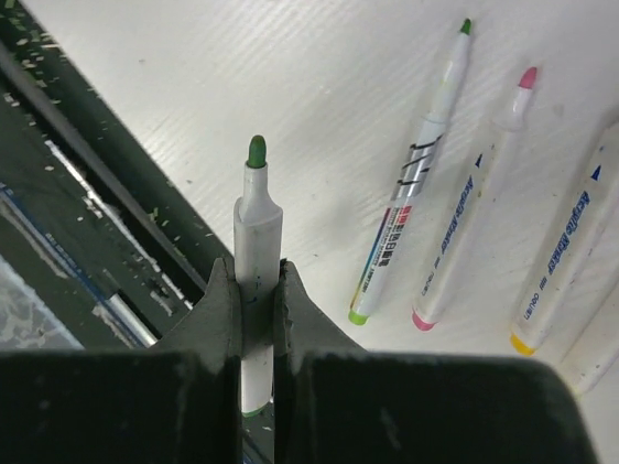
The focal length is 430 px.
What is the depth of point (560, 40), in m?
0.133
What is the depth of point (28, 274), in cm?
29.8
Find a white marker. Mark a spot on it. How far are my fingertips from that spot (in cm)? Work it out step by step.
Where the fingertips would meet: at (261, 266), depth ~ 14.9 cm
White marker: at (495, 147), depth ~ 14.5 cm
Ahead = object depth - fingertip depth = 14.5 - 14.9 = -0.4 cm
Right of the fingertips ~ 7.9 cm
Down from the fingertips ~ -4.1 cm
Distance = sqrt(ahead**2 + right**2 + down**2) = sqrt((-0.4)**2 + 7.9**2 + (-4.1)**2) = 8.9 cm
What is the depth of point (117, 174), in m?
0.254
